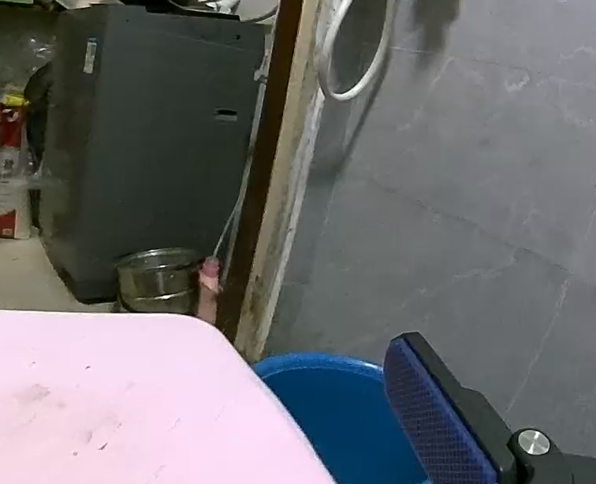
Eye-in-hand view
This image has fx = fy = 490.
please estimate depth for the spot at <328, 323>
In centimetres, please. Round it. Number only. 119
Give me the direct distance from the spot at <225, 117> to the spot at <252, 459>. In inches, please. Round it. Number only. 46
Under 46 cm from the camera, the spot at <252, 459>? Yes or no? Yes.
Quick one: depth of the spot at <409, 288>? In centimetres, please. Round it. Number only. 99
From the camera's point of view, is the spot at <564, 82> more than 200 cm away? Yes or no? No.
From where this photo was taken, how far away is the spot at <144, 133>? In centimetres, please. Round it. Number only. 122
